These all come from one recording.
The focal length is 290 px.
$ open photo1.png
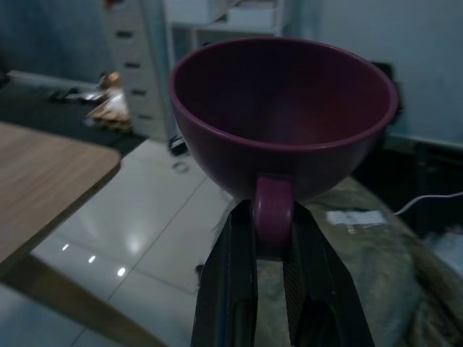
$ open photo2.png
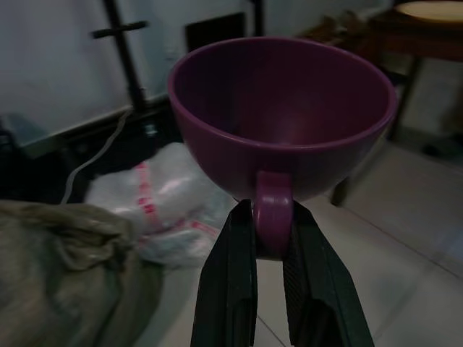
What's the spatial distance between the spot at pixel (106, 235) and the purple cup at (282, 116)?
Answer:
0.678 meters
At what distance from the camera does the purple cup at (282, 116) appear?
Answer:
0.172 meters
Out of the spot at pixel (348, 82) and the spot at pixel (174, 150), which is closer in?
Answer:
the spot at pixel (348, 82)
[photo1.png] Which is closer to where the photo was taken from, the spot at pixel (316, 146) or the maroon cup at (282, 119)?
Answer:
the spot at pixel (316, 146)
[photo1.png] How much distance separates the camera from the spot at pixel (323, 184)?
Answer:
0.103 meters
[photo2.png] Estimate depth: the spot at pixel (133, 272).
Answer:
0.712 meters
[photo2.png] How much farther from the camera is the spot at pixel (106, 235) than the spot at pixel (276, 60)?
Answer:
0.569 meters
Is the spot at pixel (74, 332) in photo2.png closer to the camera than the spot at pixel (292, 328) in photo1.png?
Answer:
nope
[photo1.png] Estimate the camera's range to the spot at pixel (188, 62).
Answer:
0.127 meters
